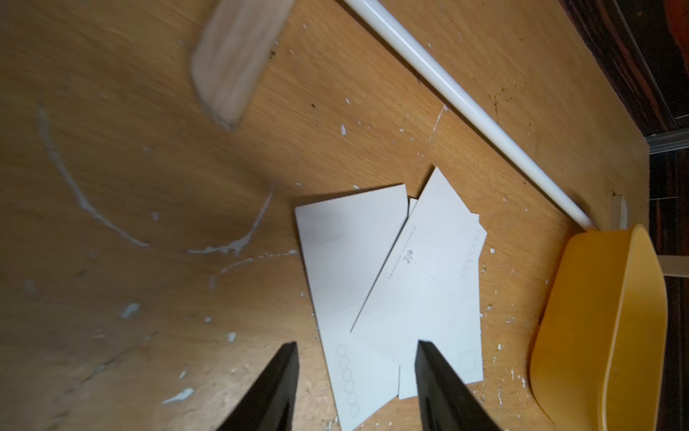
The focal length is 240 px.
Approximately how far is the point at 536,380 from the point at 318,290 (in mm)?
265

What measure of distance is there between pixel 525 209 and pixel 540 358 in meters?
0.152

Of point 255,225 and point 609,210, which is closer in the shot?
point 255,225

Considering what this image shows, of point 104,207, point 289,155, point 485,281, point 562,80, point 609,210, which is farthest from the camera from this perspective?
point 609,210

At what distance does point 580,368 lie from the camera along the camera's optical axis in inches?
8.88

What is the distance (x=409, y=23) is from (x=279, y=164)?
167 millimetres

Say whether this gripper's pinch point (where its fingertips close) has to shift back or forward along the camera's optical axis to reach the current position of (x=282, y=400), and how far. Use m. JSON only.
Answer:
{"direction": "back", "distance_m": 0.031}

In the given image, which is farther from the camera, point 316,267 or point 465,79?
point 465,79

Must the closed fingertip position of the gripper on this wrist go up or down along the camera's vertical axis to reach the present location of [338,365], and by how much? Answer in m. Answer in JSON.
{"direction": "down", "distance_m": 0.040}

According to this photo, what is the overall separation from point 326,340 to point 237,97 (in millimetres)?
144

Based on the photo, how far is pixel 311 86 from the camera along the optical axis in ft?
0.519

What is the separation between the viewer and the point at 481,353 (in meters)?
0.226

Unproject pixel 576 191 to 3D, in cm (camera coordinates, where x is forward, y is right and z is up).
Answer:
(35.5, 32.8, 3.7)

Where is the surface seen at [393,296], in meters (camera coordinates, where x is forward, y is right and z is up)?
(0.182, 0.030, -0.055)

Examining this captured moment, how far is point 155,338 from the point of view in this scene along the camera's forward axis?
0.113 m

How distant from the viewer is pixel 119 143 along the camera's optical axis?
110 mm

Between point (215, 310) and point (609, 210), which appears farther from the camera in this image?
point (609, 210)

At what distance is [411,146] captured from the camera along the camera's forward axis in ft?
0.652

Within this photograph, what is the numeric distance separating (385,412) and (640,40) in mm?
657

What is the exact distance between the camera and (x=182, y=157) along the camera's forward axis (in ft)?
0.398

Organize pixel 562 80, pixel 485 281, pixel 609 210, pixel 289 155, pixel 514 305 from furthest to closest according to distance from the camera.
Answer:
pixel 609 210 → pixel 562 80 → pixel 514 305 → pixel 485 281 → pixel 289 155

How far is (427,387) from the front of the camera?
86 mm

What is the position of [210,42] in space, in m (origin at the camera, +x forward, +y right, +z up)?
(0.120, -0.071, 0.082)

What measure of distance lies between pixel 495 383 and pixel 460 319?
0.084 m

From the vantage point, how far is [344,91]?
170mm

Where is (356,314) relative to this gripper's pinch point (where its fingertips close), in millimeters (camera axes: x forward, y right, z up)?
(70, 2, -11)

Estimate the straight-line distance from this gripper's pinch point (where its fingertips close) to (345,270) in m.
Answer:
0.070
